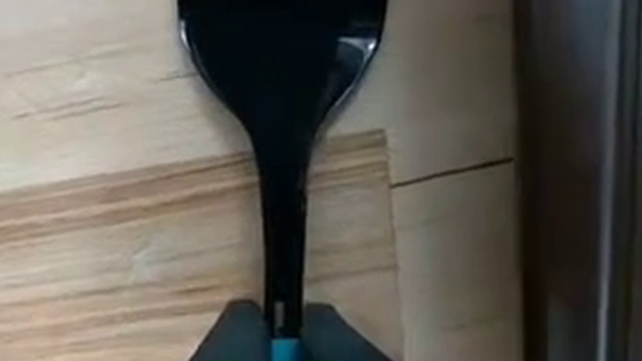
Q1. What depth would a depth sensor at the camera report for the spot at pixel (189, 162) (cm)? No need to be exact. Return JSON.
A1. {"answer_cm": 9}

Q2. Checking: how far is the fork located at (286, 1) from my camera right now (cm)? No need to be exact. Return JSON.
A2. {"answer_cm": 8}

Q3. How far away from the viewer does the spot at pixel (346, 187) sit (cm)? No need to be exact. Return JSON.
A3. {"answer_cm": 10}

